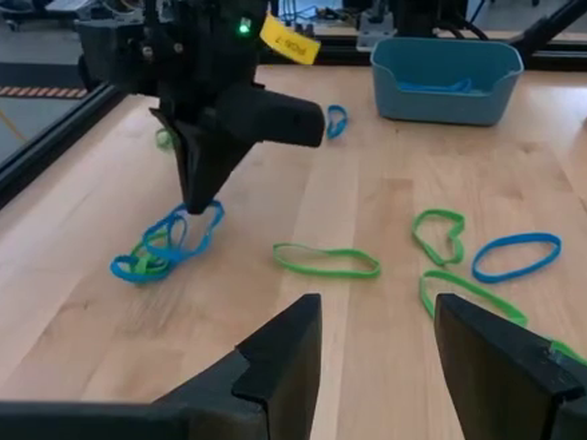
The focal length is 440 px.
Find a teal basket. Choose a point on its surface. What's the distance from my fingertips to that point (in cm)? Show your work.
Where the fingertips would meet: at (380, 320), depth ≈ 11.0 cm
Teal basket: at (445, 80), depth ≈ 52.0 cm
Ahead = object depth - fingertip depth = 52.0 - 11.0 = 41.0 cm
Right of the fingertips ≈ 11.7 cm
Down from the fingertips ≈ -21.6 cm
Straight-line distance = sqrt(ahead^2 + right^2 + down^2) = sqrt(41.0^2 + 11.7^2 + (-21.6)^2) = 47.8 cm
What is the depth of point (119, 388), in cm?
23.8
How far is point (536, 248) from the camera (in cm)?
32.0
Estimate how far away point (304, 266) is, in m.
0.31
